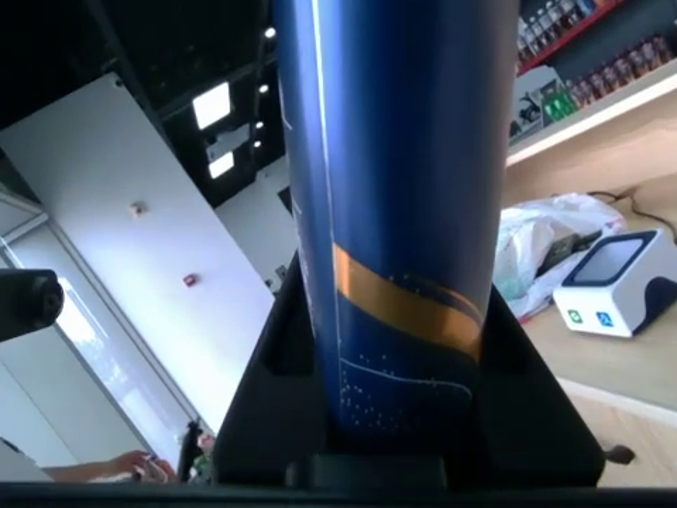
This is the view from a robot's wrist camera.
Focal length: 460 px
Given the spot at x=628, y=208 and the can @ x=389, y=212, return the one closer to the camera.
the can @ x=389, y=212
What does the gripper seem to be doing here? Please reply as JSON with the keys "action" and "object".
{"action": "holding", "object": "dark blue cylinder with a gold band"}
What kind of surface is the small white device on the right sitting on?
A light wooden counter.
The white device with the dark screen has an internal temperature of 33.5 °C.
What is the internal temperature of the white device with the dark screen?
33.5 °C
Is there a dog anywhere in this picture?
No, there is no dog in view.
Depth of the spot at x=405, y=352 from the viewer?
around 0.064 metres
